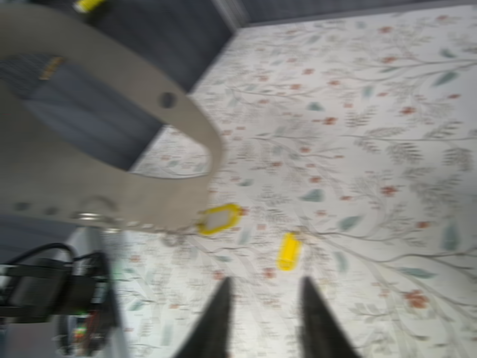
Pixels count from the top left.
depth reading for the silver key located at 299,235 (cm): 29
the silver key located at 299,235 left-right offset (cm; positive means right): 5
